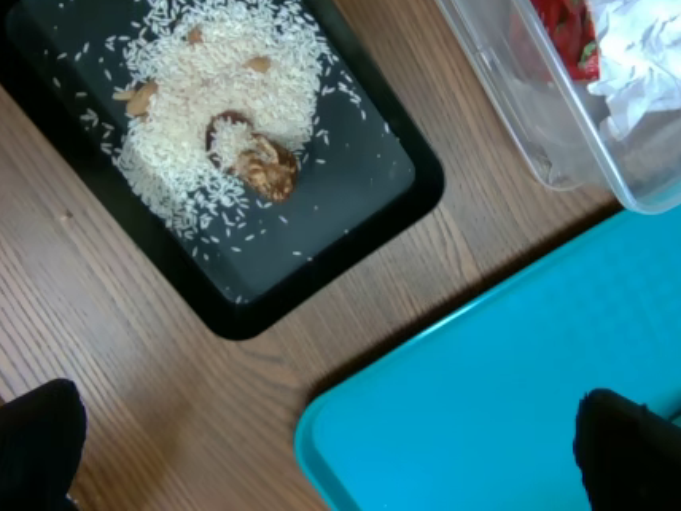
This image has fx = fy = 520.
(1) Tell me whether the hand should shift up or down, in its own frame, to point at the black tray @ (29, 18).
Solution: up
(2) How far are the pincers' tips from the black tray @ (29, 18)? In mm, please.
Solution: approx. 340 mm
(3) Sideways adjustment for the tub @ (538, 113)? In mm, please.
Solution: 141 mm to the right
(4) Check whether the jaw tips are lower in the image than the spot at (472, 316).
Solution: yes
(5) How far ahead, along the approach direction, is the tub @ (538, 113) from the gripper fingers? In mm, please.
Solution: approx. 284 mm
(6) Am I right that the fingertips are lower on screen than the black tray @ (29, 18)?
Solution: yes
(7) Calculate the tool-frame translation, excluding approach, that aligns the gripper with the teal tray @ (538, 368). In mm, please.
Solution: 162 mm to the right / 208 mm down
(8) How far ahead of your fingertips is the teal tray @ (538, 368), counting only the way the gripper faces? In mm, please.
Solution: approx. 245 mm
